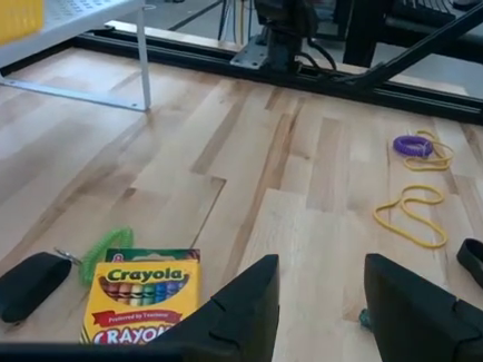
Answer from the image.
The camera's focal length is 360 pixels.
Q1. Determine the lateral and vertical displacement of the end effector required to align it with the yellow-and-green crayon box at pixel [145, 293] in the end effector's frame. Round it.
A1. left 11 cm, down 9 cm

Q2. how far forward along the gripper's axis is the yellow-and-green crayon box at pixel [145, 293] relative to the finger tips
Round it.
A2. 11 cm

